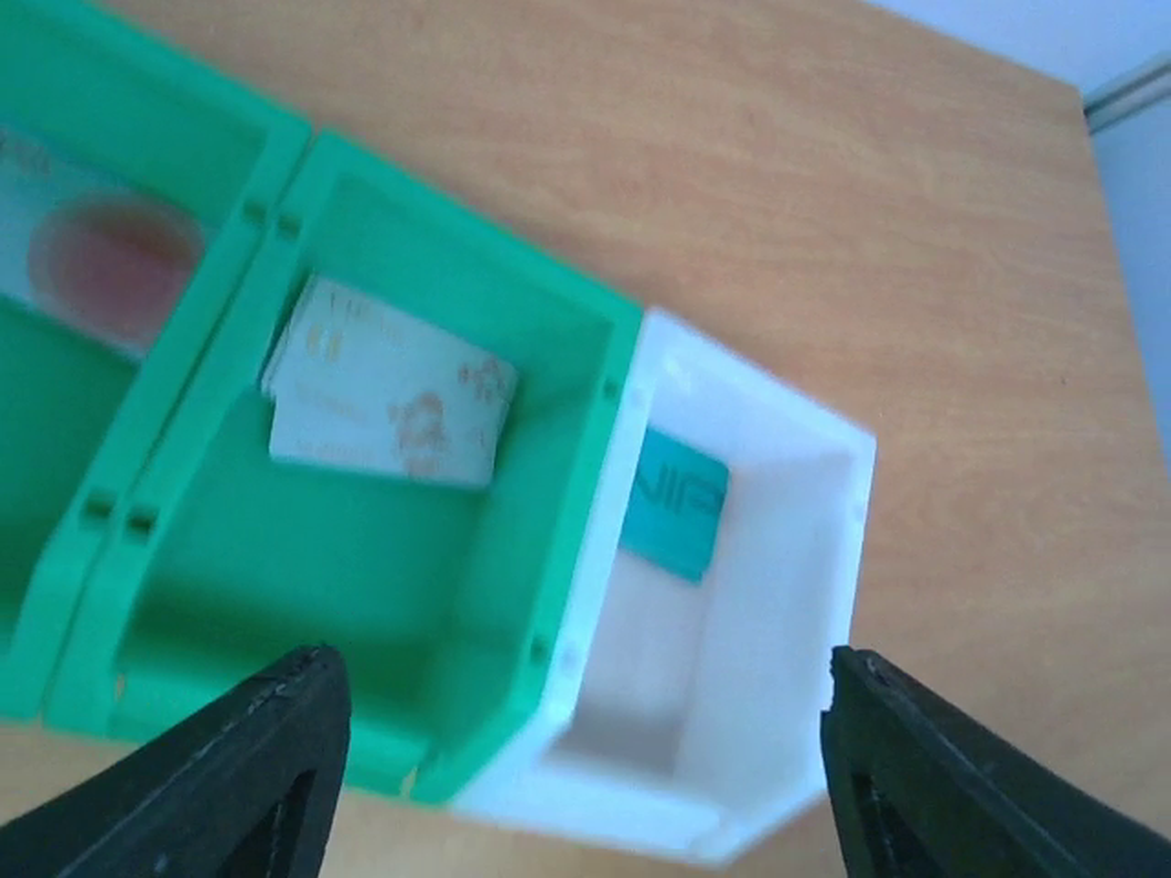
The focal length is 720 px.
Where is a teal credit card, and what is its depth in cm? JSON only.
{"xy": [681, 483], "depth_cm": 33.2}
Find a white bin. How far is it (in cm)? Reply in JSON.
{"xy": [668, 745], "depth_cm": 31.5}
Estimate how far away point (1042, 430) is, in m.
0.50
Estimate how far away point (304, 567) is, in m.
0.26
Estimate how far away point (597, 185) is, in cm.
35.7
